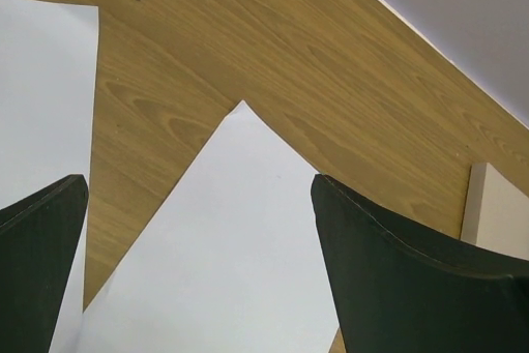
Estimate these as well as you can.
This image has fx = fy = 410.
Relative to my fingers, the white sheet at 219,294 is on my right.
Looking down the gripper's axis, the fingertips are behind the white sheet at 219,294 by 3.5 cm.
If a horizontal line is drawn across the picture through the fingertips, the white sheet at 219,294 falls below it.
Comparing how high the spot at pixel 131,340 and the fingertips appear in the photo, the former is lower.
